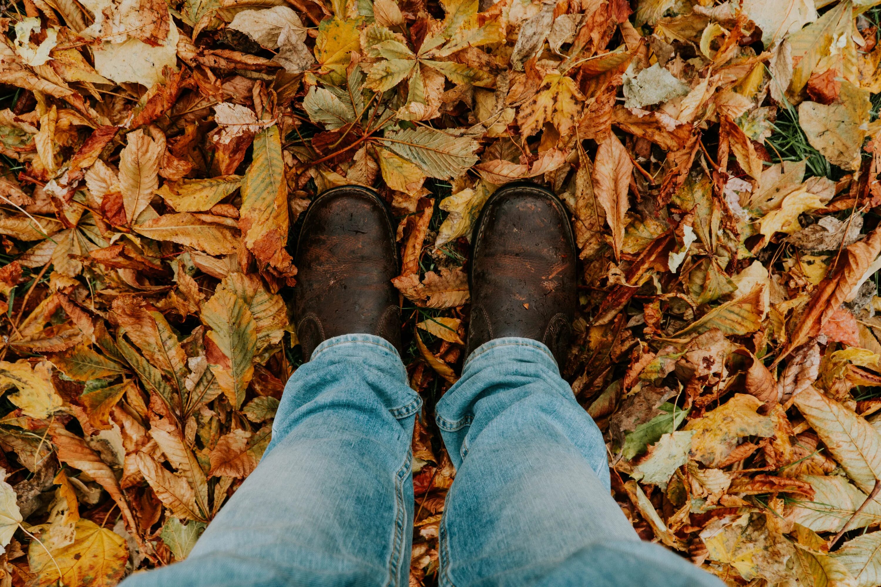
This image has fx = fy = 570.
Would a ruler show the dry brown leaf at x=613, y=187 as wider than 8cm? Answer yes or no.
no
What width must the gripper clear to close on the brown leather boot at x=522, y=269? Tell me briefly.
Best guess: 10.5cm.
Which is larger when measured along its greatest length, the yellow leaf at x=265, y=202 or the pair of boots? Tell me briefly.
The bigger one is the pair of boots.
